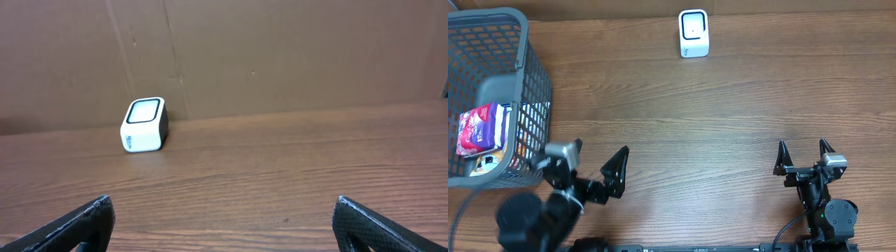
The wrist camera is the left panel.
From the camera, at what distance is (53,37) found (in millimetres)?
597

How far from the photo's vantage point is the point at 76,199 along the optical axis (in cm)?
39.7

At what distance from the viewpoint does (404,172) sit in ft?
1.158

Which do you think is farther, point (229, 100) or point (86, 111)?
point (86, 111)

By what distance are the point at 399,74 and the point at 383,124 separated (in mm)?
165

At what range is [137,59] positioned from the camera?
59.9cm

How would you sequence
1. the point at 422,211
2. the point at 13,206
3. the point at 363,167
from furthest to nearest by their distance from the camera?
the point at 13,206 → the point at 363,167 → the point at 422,211

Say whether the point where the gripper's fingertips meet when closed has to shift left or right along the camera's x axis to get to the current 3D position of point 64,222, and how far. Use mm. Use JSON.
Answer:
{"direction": "left", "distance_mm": 48}

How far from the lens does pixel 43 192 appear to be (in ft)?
1.397

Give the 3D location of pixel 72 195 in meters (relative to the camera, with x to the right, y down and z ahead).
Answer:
(-0.271, 0.127, 0.410)

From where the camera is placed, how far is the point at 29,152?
1.949 ft

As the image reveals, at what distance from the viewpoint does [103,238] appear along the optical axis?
8.8 centimetres

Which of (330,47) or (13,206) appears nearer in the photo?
(13,206)

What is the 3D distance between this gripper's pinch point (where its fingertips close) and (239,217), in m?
0.242

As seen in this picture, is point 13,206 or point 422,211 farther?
point 13,206

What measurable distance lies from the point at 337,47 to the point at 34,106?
88.3cm

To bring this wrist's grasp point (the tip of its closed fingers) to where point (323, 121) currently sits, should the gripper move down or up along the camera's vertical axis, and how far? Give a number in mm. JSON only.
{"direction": "up", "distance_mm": 43}

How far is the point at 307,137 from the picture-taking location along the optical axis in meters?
0.483

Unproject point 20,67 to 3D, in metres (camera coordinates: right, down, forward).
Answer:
(-0.579, -0.167, 0.644)

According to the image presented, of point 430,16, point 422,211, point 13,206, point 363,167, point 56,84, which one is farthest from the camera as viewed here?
point 56,84

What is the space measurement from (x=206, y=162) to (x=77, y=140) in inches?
16.11

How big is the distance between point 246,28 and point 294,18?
0.369 ft

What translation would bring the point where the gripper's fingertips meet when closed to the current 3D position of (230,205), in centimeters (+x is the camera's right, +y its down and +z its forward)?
(1.3, 8.5, 24.3)

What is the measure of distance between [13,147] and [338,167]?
0.832 metres

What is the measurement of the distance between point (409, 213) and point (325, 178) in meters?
0.109

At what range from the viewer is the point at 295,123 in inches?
21.55

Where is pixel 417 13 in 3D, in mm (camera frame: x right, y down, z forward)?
(430, -246, 495)
